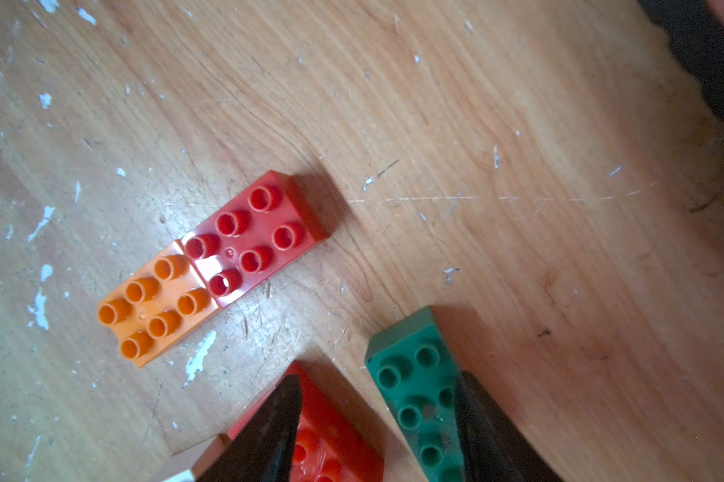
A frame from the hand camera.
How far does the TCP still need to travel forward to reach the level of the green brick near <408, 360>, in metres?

About 0.012 m.

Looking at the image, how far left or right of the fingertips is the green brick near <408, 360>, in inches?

0.4 in right, approximately.

